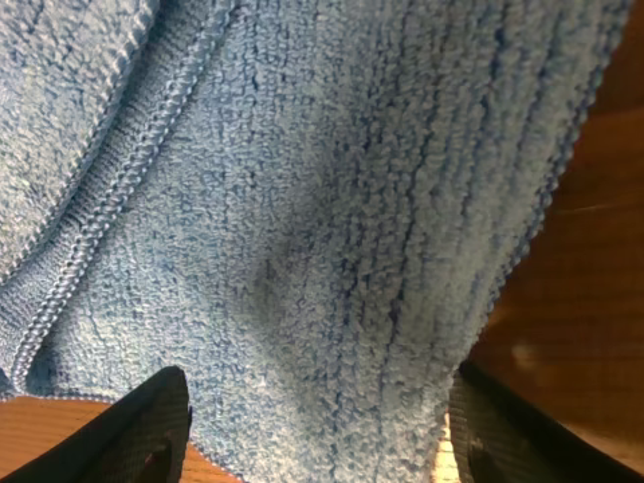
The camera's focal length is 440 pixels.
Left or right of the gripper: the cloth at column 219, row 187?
Left.
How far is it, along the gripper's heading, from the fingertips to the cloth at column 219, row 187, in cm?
The cloth at column 219, row 187: 2.8 cm.
